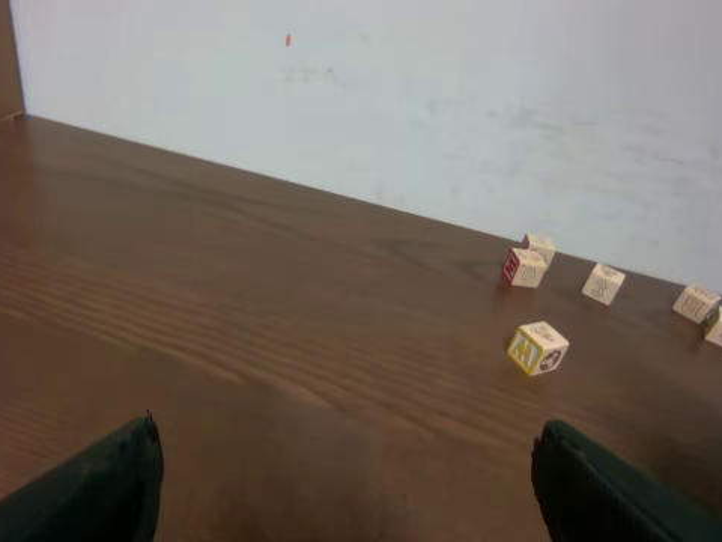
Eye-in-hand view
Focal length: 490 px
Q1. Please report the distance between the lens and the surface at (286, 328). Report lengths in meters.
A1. 0.386 m

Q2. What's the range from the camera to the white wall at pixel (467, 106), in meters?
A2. 0.551 m

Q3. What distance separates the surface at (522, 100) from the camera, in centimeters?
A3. 53.8 cm

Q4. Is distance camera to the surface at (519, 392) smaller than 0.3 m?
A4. no

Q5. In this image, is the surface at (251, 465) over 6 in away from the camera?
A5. yes

